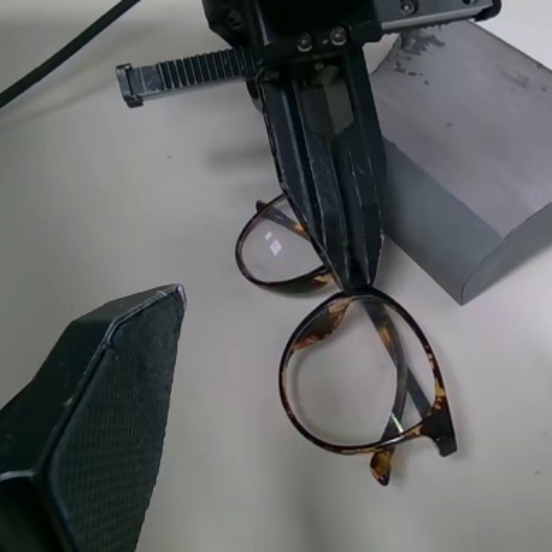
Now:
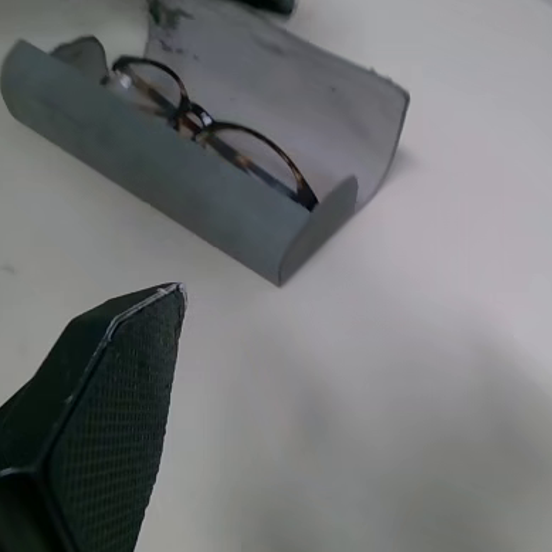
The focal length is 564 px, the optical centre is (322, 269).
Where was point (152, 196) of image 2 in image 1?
hidden
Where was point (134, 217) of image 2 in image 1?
hidden
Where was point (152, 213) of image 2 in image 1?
hidden
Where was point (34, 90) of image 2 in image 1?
hidden
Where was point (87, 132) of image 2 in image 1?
hidden
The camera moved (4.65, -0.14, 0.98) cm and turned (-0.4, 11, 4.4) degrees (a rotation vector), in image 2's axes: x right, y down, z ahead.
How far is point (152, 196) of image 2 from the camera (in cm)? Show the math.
Same point in image 1: hidden, so can't triangulate
Depth by eye ≈ 23.5 cm
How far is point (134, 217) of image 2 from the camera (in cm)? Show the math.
Same point in image 1: hidden, so can't triangulate
Depth by eye ≈ 24.3 cm
